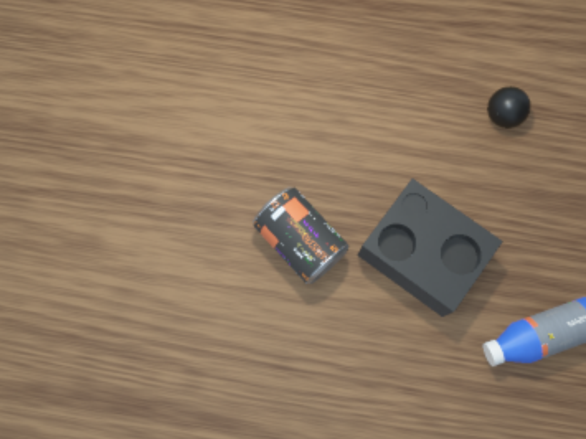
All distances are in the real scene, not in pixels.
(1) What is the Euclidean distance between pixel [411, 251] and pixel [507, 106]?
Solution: 23.4 cm
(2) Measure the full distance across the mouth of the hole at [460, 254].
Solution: 5.1 cm
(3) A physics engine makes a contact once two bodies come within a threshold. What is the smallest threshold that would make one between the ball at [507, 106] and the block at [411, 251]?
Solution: 14.6 cm
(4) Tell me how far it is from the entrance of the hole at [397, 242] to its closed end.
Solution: 2.5 cm
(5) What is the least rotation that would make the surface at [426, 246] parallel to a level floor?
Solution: 0°
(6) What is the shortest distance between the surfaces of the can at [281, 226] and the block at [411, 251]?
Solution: 1.4 cm
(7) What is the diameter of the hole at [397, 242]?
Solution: 4.8 cm
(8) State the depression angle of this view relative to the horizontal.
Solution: 76°
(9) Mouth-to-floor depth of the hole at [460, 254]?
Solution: 2.1 cm
